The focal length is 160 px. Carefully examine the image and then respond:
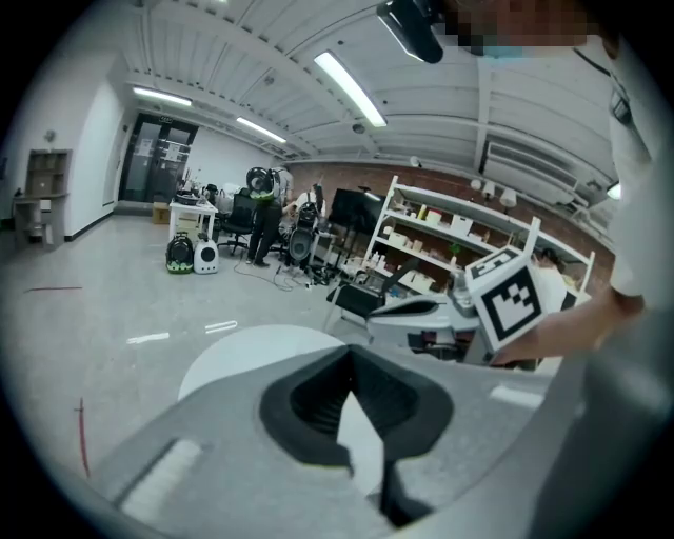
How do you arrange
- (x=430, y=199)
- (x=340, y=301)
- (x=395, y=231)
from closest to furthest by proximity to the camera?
(x=340, y=301)
(x=430, y=199)
(x=395, y=231)

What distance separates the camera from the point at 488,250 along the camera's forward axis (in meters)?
1.507

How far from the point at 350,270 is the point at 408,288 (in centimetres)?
91.5

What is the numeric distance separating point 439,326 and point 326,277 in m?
2.569

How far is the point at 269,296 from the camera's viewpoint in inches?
68.72

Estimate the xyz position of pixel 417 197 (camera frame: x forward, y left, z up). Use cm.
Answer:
(217.7, -114.1, 108.8)

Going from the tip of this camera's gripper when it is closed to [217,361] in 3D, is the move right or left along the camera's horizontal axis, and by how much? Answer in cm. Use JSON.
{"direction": "left", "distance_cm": 31.3}

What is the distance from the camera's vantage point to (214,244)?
1.640 metres

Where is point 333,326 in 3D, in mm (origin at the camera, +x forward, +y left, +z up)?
(1622, 98, -619)

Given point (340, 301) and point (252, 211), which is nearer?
point (340, 301)

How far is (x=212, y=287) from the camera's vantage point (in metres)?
1.433

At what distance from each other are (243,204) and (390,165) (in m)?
2.922

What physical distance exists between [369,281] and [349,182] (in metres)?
2.225

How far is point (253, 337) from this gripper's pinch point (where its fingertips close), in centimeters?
42.8

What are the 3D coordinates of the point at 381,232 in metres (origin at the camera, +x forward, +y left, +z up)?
(2.461, -0.624, 0.583)

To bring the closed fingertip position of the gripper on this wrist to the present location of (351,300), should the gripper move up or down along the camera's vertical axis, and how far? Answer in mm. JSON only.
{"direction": "down", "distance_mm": 204}

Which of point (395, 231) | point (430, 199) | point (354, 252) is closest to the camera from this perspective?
point (430, 199)

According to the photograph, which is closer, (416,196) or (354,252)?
(416,196)

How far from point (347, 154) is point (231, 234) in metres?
3.321

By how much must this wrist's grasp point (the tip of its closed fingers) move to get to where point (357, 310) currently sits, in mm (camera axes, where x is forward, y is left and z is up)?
(1122, -110, -276)

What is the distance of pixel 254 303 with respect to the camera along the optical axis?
1515 millimetres

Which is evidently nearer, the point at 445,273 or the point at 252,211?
the point at 445,273

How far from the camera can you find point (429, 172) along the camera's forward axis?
2.357 m

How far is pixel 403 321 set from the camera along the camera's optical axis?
0.542 feet

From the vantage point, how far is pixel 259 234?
2.303 metres

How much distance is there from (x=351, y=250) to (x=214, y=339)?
245.1 cm

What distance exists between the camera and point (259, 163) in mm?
4144
